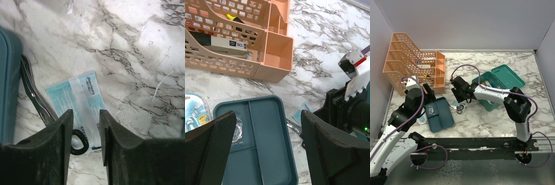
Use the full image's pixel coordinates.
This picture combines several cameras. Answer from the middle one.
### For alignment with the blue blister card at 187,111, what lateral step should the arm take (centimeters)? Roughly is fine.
Probably 18 centimeters left.

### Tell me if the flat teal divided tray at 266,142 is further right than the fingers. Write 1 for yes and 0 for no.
0

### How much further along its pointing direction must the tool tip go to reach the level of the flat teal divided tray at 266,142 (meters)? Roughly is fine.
The flat teal divided tray at 266,142: 0.06 meters.

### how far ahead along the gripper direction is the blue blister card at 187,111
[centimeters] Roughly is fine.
About 10 centimeters.

